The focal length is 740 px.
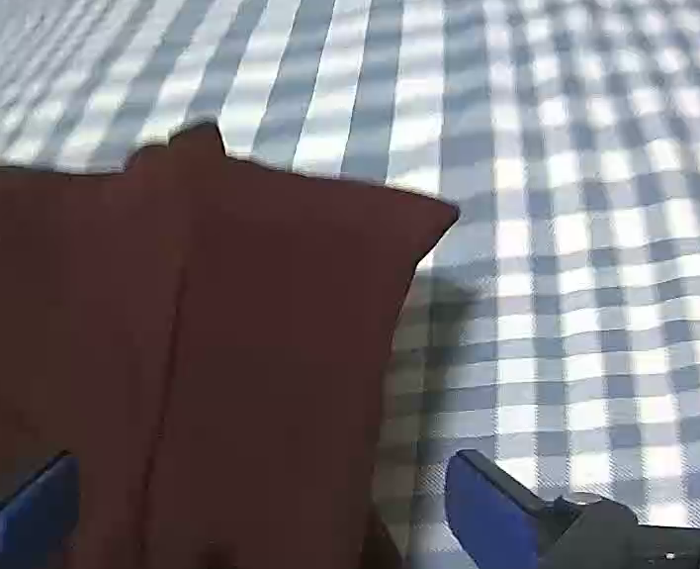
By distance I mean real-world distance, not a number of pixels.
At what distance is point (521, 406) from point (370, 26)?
1.161 feet

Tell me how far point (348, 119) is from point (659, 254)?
0.22 m

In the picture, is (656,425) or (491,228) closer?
(656,425)

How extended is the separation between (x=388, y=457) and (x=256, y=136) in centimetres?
25.6

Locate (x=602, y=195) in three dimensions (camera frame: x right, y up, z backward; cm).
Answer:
(13.5, 4.7, -37.7)

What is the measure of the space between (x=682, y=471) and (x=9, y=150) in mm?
521

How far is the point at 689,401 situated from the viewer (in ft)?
0.94

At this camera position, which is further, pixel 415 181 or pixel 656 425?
pixel 415 181

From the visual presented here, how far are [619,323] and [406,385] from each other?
101 mm

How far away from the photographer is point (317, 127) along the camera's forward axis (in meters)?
0.47

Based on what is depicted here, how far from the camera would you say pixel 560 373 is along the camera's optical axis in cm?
31.0

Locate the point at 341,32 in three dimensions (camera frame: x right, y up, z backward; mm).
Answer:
(-4, 195, -552)

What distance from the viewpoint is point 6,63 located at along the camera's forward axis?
26.68 inches

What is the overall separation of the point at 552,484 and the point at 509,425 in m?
0.03

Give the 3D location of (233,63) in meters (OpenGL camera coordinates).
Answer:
(-0.088, 0.172, -0.555)

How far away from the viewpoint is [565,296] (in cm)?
33.8

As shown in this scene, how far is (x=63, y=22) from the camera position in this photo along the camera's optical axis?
715 millimetres

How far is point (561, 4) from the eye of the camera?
522 mm

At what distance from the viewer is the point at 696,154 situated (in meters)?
0.39

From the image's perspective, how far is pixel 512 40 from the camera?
1.630 feet
